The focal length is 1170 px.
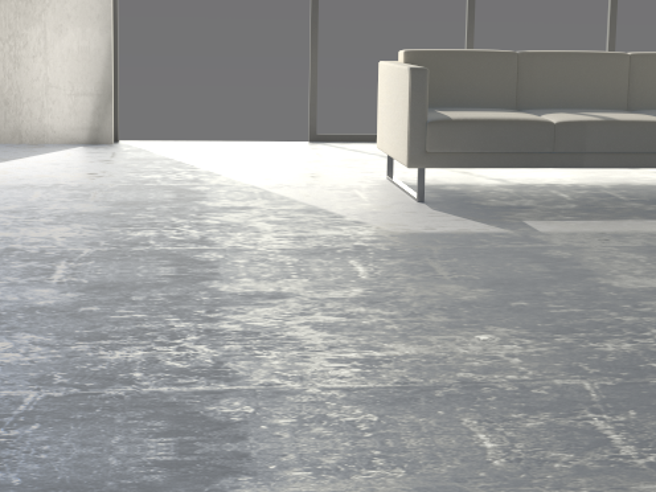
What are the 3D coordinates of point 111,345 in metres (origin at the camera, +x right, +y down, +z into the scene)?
(-0.52, 0.24, 2.84)

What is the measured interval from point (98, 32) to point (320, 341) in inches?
186

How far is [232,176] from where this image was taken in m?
5.90

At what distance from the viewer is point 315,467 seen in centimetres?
211

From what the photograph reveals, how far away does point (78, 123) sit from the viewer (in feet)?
23.7

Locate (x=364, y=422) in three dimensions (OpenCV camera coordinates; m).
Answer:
(0.07, 0.35, 2.34)

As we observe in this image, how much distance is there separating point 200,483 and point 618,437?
0.82 metres

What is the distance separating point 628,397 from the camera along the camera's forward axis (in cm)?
253

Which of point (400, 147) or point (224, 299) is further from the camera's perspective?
point (400, 147)

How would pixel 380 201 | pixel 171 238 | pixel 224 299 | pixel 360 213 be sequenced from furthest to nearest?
pixel 380 201, pixel 360 213, pixel 171 238, pixel 224 299

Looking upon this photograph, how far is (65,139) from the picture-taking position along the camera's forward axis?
7246mm

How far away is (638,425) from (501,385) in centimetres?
34

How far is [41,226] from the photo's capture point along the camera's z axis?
4408 mm

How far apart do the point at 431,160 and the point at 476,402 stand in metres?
2.75

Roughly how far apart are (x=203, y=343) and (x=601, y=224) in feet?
7.57

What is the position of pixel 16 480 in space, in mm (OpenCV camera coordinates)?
(-532, 400, 2020)

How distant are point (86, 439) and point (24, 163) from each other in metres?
4.30

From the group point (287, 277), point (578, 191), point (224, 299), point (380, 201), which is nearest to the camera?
point (224, 299)

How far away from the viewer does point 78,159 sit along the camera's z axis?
21.3ft

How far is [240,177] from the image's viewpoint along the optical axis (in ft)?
19.2

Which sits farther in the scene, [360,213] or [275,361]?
[360,213]

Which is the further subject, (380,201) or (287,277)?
(380,201)

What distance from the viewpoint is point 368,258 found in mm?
3935
